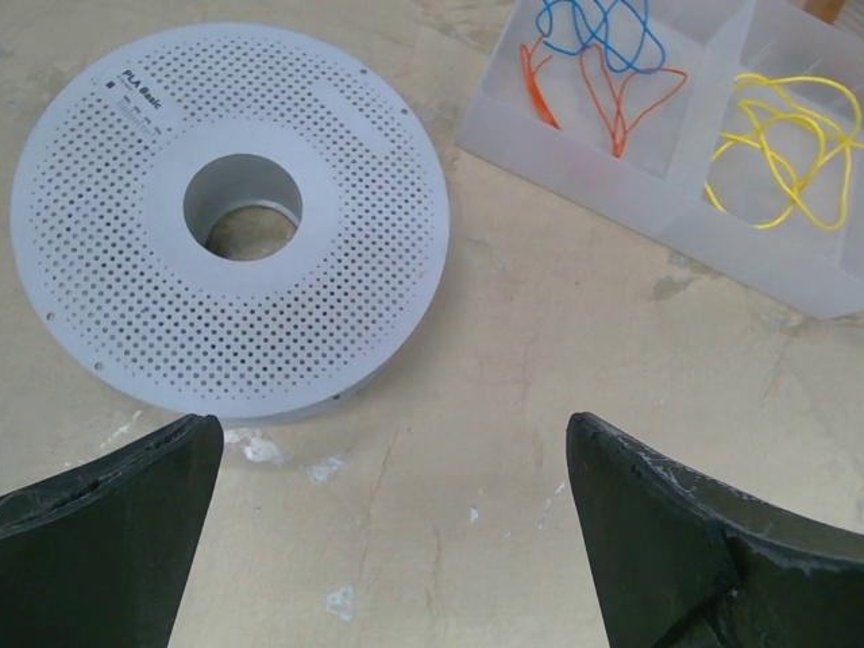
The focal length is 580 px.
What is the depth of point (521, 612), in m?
0.32
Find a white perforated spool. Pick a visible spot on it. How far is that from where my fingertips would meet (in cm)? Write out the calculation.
Where the fingertips would meet: at (391, 427), depth: about 14.8 cm
White perforated spool: at (239, 340), depth: about 25.7 cm
Forward = object depth - fingertip depth = 25.7 - 14.8 = 10.9 cm
Right of the fingertips: about -7.3 cm
Down from the fingertips: about -2.0 cm
Distance = sqrt(forward^2 + right^2 + down^2) = sqrt(10.9^2 + (-7.3)^2 + (-2.0)^2) = 13.3 cm
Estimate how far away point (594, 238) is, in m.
0.38
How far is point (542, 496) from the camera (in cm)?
33.6
